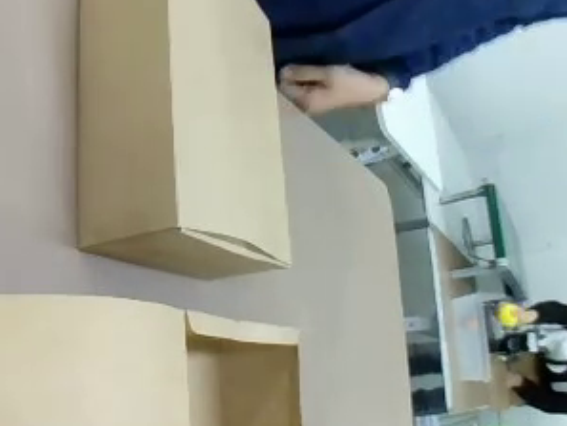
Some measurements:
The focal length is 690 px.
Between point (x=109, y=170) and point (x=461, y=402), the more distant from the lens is point (x=461, y=402).
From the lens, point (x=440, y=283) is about 2028 mm away.
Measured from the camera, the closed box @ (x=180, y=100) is 457 mm away.
